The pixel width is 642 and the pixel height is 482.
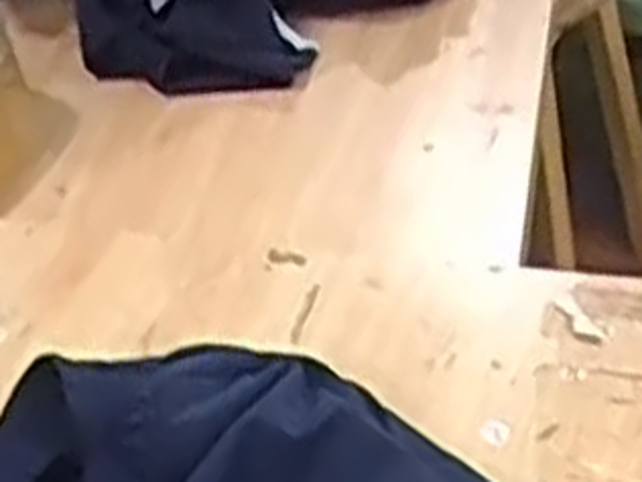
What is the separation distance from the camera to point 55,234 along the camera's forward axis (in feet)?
2.602

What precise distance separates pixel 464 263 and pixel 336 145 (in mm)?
194

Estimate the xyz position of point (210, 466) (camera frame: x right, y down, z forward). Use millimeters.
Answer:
(-45, 92, 594)

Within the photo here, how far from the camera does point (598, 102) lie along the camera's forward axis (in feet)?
4.574

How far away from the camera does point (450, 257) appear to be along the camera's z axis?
736mm

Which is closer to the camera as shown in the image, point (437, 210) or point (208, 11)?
point (437, 210)

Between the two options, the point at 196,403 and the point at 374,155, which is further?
the point at 374,155

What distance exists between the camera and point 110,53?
0.969m

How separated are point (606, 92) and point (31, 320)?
0.798 meters

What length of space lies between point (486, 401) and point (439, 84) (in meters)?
0.322

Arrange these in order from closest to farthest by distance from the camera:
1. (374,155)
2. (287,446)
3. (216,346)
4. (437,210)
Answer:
(287,446)
(216,346)
(437,210)
(374,155)

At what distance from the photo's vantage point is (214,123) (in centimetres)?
93.3

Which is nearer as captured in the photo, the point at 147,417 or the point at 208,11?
the point at 147,417

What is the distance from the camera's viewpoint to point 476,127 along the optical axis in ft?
2.909

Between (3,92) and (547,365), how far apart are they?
0.387 meters

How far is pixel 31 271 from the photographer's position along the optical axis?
0.769 meters

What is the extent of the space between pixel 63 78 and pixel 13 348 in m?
0.284

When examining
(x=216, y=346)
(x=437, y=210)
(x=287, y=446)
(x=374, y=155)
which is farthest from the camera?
(x=374, y=155)

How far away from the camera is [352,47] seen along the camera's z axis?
95.9 cm

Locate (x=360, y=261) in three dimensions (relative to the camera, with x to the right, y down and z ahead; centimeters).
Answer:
(2.0, 1.0, 74.0)

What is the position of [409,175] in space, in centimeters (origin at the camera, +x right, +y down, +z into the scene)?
(5.4, -4.0, 87.0)

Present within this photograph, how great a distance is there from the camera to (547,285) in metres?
0.698
